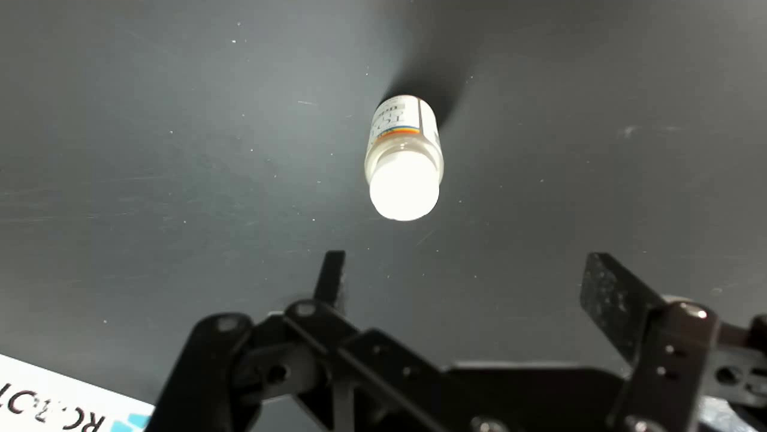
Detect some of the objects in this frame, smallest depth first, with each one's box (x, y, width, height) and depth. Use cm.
- white pill bottle: [364, 95, 80, 126], 25.4 cm
- white printed sign: [0, 355, 153, 77], 50.9 cm

